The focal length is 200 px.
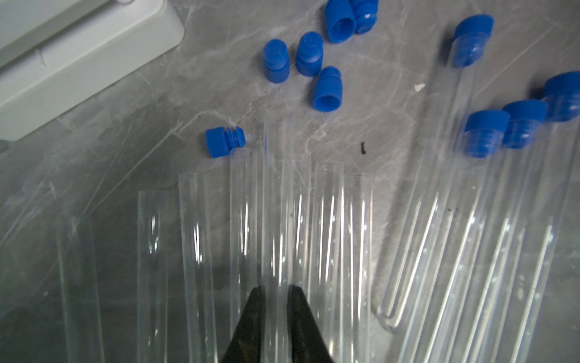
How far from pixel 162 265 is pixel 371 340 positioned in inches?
4.94

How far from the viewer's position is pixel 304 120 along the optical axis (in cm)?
12.2

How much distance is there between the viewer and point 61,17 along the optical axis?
98 millimetres

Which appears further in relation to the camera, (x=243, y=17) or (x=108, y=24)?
(x=243, y=17)

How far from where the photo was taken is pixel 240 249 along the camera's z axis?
4.69 inches

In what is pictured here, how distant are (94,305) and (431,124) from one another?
0.225 m

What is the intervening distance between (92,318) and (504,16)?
29.6 centimetres

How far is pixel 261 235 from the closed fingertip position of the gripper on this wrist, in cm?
3.4

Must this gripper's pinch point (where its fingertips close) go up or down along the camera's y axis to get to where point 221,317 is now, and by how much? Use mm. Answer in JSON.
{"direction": "down", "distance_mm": 23}

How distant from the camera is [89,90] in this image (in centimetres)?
13.0

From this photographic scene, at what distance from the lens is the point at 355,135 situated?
0.119 meters

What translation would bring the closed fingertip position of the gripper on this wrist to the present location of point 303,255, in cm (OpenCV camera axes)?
(1.3, -1.1, 2.1)

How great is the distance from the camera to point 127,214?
12.6cm

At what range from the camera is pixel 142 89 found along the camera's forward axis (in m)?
0.132

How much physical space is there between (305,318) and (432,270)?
0.081m

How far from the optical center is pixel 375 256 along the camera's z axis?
0.371ft

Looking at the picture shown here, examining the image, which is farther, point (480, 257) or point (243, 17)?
point (243, 17)

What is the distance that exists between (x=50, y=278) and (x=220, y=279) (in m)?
0.111

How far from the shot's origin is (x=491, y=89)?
4.52 inches

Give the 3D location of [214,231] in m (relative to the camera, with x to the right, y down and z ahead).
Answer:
(-0.040, 0.027, 0.121)

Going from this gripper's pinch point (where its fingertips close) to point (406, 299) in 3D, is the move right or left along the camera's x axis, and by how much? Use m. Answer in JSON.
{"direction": "right", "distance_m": 0.068}

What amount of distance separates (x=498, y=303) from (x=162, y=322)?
0.609ft

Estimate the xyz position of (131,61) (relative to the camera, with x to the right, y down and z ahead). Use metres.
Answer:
(-0.093, -0.070, 0.126)

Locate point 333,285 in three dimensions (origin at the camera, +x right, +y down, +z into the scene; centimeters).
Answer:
(2.9, 5.4, 11.4)
